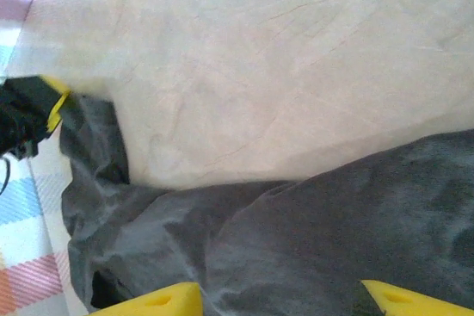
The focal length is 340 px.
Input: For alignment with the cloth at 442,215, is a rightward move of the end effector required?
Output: Yes
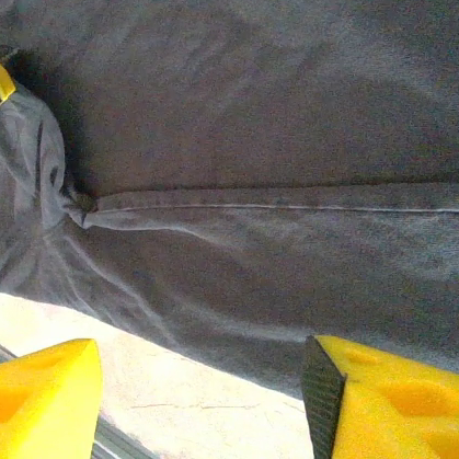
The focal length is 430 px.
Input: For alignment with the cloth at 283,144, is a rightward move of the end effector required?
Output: Yes
